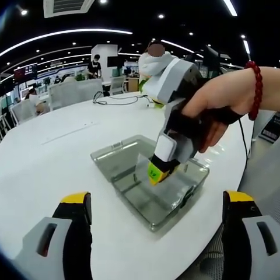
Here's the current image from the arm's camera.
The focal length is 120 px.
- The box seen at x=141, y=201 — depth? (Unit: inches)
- 8.5 inches
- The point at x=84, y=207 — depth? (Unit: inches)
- 2.8 inches
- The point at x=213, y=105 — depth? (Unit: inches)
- 4.4 inches
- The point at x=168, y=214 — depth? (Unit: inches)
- 5.8 inches
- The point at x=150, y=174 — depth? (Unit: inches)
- 7.0 inches
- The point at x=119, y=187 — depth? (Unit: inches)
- 9.0 inches
